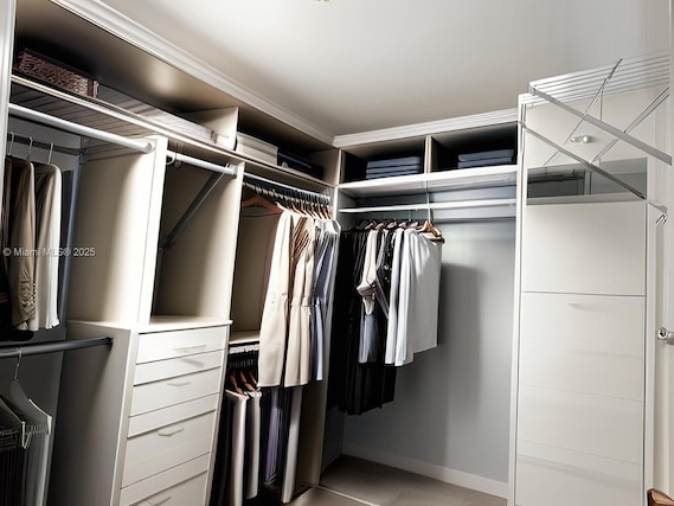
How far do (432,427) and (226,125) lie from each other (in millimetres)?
2345

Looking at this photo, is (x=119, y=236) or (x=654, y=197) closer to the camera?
(x=654, y=197)

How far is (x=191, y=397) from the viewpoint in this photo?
1845 millimetres

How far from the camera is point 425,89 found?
2.08 metres

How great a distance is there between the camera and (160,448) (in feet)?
5.68

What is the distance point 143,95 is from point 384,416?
8.45 ft

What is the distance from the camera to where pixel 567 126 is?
5.29 ft

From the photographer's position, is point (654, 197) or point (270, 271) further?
point (270, 271)

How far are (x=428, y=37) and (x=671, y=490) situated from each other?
1.56 m

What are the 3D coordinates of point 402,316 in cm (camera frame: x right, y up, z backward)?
(36, -35, -230)

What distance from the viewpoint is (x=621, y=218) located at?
1.57 metres

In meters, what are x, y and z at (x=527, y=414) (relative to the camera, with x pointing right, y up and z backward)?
(0.79, -0.67, -1.76)

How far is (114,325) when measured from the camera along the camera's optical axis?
5.57 ft

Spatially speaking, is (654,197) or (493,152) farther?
(493,152)

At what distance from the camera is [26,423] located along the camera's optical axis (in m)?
1.37

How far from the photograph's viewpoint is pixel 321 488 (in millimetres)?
2594

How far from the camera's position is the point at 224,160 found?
2134mm

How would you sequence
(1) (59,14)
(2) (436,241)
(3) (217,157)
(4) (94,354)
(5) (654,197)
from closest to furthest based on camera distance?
(5) (654,197) < (1) (59,14) < (4) (94,354) < (3) (217,157) < (2) (436,241)

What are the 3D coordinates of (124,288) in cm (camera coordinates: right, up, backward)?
(-89, -15, -173)

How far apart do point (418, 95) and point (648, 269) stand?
4.34 ft

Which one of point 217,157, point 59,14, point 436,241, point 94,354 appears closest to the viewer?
point 59,14

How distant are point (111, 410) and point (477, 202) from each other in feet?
6.73

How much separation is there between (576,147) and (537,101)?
1.04 feet
